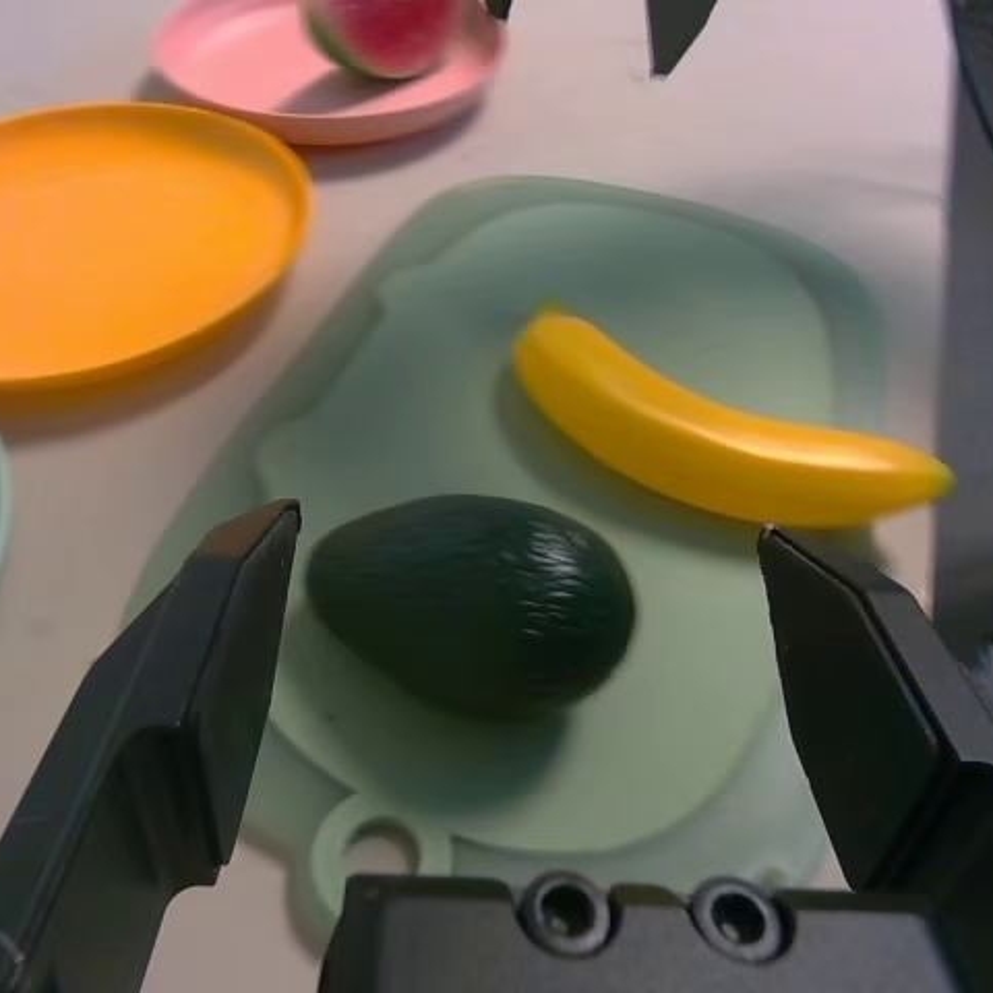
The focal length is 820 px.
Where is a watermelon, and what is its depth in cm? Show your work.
Pixel: (385, 32)
Opposite edges: (315, 40), (452, 40)
Span in the image = 452 - 315 = 137 px
Actual span ≈ 7.5 cm
Distance = focal length * actual span / span in the image = 820 * 7.5 / 137 = 44.9 cm
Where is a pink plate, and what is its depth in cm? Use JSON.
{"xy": [247, 52], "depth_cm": 47.0}
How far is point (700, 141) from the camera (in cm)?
43.0
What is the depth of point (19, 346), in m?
0.32
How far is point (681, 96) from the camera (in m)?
0.46
